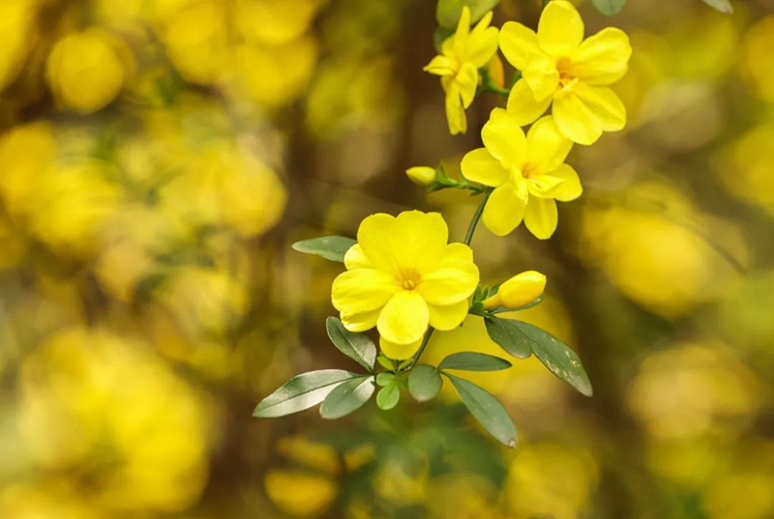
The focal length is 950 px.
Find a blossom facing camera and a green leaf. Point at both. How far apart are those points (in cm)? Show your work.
Blossom facing camera: at (403, 280), depth ~ 27.0 cm
Green leaf: at (301, 392), depth ~ 27.4 cm
Gap in the image plane ~ 4.4 cm
Depth gap = 27.4 - 27.0 = 0.4 cm
Distance = sqrt(gap in the image plane**2 + depth gap**2) = sqrt(4.4**2 + 0.4**2) = 4.4 cm
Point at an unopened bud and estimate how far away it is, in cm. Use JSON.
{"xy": [518, 291], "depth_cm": 26.7}
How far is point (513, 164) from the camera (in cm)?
27.2
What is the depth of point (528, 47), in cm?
28.2
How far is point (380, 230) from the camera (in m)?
0.268
